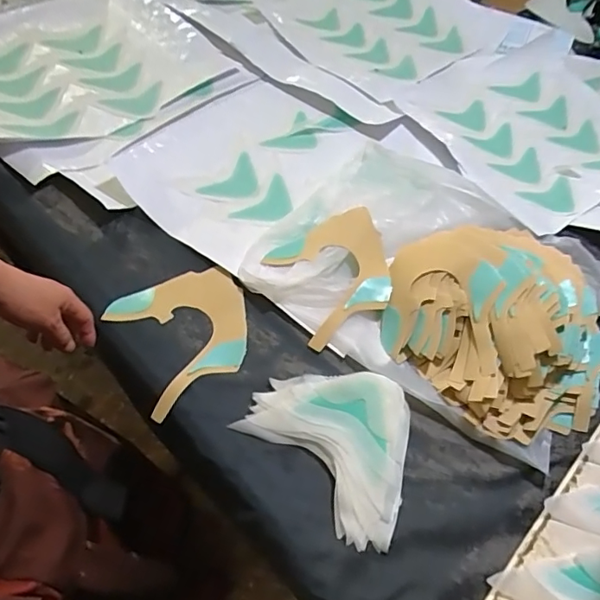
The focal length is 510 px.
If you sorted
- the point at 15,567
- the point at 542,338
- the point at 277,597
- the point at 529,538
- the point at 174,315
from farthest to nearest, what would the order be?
the point at 277,597 → the point at 174,315 → the point at 542,338 → the point at 529,538 → the point at 15,567

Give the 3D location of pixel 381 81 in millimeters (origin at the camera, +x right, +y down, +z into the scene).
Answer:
(164, -436, 982)

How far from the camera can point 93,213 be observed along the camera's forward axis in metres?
0.783

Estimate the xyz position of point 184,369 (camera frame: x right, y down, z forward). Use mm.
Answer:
(-142, 85, 640)

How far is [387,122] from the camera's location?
890 mm

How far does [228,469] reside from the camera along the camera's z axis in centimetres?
57.9

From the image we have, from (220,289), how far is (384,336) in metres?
0.237

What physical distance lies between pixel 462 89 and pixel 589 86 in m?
0.255

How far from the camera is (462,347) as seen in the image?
0.643m

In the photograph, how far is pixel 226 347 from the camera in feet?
2.164

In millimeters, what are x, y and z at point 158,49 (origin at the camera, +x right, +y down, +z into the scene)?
(-283, -504, 1013)

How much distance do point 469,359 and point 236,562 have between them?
0.886 meters

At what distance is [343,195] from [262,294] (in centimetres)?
22.9

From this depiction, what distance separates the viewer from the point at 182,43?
102.7 centimetres

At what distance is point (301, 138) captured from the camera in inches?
35.31

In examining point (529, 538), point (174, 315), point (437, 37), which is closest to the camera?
point (529, 538)

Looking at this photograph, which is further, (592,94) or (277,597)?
(277,597)

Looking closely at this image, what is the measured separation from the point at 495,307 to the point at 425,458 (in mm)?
203

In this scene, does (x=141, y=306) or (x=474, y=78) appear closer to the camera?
(x=141, y=306)

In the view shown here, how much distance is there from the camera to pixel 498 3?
1.163 meters

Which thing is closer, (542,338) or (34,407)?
(34,407)

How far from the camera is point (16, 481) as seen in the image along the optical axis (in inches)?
15.53

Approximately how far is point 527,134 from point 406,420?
61.5 cm
